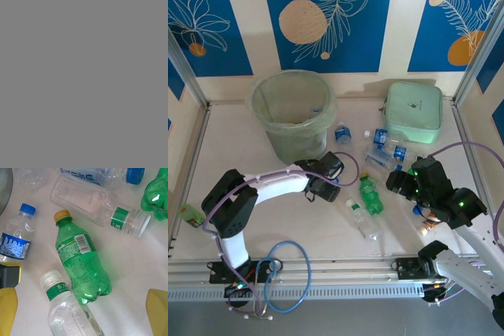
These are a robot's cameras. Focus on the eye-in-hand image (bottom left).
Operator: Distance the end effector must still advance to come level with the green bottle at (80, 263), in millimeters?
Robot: 138
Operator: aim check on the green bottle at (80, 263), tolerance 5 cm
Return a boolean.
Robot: false
